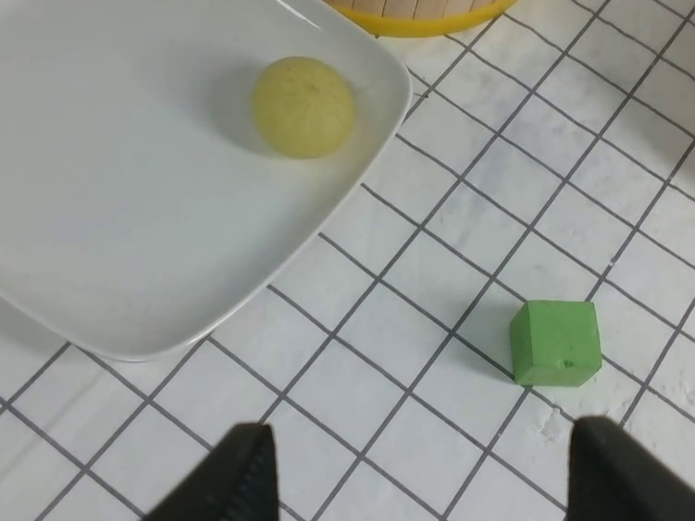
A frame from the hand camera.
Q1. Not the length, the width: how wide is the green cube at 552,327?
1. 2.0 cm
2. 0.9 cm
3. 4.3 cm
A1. 3. 4.3 cm

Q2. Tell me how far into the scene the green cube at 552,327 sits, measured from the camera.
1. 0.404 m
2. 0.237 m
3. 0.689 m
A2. 1. 0.404 m

